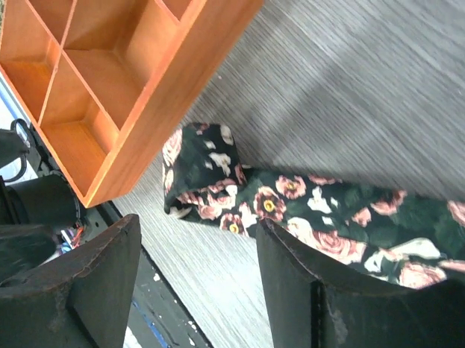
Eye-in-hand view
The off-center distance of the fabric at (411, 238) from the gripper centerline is 10.3 centimetres to the right.
